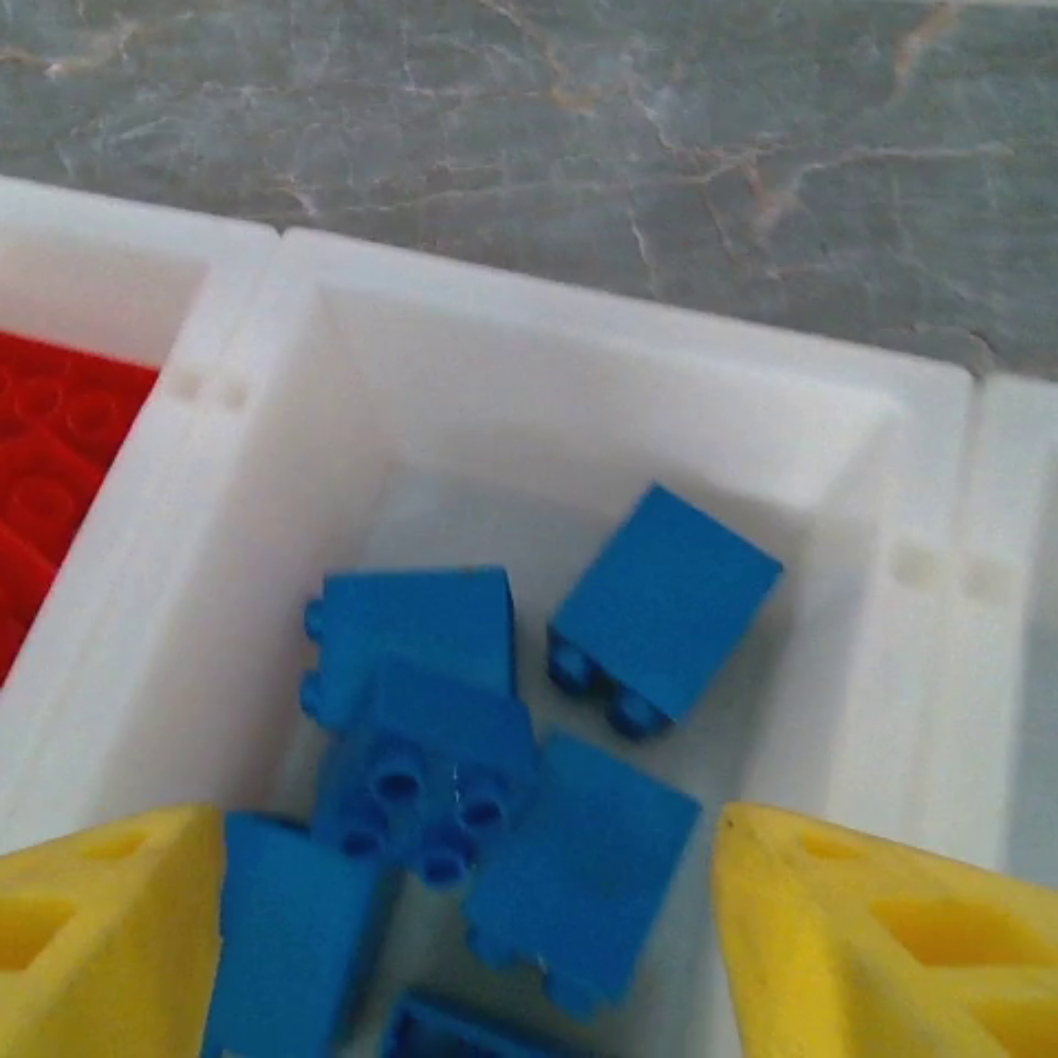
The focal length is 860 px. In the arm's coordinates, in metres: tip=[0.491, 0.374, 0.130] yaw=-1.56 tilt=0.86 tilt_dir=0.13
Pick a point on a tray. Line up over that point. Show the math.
Tray: at (228, 397)
Where the gripper would land: (522, 861)
Error right in the image ≈ -0.044 m
Error up in the image ≈ 0.073 m
Image right, in the arm's axes = (cos(yaw), sin(yaw)) = (cos(-1.56), sin(-1.56)) = (0.011, -1.000)
Image up, in the arm's axes = (-sin(yaw), cos(yaw)) = (1.000, 0.011)
Move = error right × image right + error up × image up = -0.044 × (0.011, -1.000) + 0.073 × (1.000, 0.011) = (0.073, 0.045) m
New position = tip + move = (0.491, 0.374) + (0.073, 0.045) = (0.564, 0.419) m
Length of the move = √(0.073² + 0.045²) = 0.086 m
Lined up before the move (within 0.02 m)? 0.086 ≥ 0.02, so no
